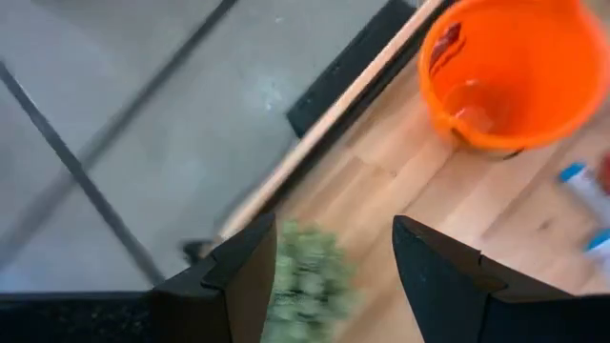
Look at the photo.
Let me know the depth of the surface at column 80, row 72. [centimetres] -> 166.6
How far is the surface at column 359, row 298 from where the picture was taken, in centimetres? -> 42.1
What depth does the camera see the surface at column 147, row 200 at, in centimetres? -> 146.3
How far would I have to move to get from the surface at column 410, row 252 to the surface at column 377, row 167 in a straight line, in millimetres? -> 359
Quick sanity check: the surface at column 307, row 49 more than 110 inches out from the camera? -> No
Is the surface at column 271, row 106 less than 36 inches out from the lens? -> No
